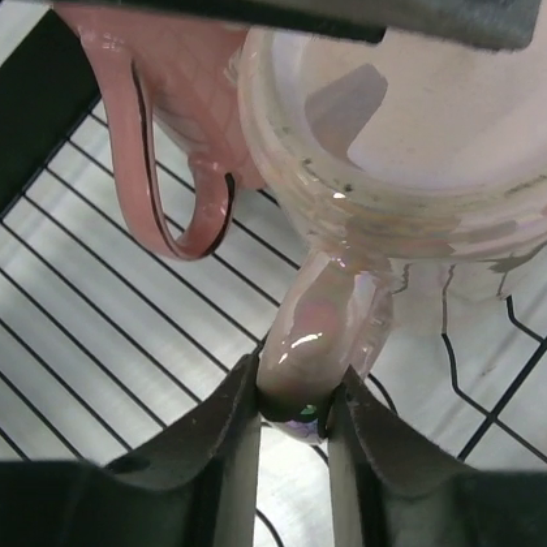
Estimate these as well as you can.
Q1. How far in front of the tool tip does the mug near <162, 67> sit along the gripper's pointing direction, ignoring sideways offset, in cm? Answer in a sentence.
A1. The fingertips would come level with the mug near <162, 67> after a forward move of 5.8 centimetres.

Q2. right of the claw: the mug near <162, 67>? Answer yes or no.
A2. No

